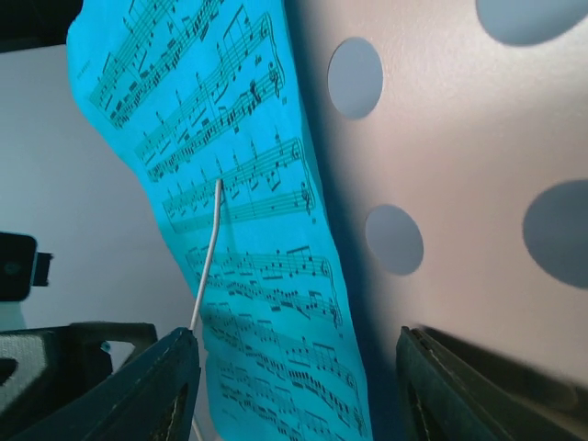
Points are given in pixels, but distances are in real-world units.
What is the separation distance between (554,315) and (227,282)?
16.0cm

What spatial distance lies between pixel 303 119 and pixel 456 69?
4.5cm

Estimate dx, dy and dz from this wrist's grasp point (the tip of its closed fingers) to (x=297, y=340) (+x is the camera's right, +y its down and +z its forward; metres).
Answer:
(0.001, 0.017, 0.057)

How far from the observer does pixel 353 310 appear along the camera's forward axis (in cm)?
11.9

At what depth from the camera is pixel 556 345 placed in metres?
0.07

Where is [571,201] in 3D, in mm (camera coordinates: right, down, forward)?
(51, -3, 64)

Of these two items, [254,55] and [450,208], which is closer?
[450,208]

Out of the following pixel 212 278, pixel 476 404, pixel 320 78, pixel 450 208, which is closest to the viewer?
pixel 476 404

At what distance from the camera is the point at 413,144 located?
90mm

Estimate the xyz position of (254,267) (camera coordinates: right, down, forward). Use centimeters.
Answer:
(-1.8, 2.2, 16.9)

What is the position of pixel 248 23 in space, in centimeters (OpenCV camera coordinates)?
(-1.4, -6.4, 11.6)

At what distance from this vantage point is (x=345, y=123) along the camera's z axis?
10.4cm

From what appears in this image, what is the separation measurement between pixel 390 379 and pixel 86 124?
0.67m

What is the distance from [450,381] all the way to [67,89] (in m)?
0.72

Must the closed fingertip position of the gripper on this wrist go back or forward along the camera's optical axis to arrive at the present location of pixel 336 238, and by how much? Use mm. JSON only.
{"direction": "forward", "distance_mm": 22}

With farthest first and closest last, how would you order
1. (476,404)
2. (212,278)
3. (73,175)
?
(73,175) → (212,278) → (476,404)

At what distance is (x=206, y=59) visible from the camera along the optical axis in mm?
149

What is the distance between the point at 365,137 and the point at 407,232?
2.9cm

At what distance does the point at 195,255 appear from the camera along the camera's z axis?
23.7 cm

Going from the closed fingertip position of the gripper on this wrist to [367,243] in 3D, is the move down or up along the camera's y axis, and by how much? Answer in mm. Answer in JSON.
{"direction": "up", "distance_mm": 28}

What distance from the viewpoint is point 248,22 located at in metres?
0.12

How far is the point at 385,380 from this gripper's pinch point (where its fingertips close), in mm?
37

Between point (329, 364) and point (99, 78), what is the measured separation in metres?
0.21

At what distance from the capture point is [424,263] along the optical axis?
0.308 feet

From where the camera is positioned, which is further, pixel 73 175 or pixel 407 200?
pixel 73 175

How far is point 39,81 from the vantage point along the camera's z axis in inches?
22.95

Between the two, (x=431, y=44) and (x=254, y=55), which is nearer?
(x=431, y=44)
